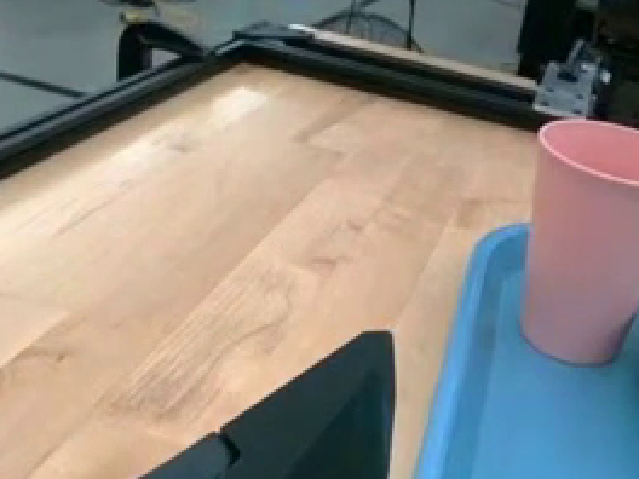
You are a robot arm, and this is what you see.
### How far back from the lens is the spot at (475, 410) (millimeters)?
345 mm

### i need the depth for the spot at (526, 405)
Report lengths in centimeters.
35.5 cm

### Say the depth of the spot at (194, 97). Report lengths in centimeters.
67.5 cm

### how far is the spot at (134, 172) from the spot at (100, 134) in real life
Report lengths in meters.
0.067 m

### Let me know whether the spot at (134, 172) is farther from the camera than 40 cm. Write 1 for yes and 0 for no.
1

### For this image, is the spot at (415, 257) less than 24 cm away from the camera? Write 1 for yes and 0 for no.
0

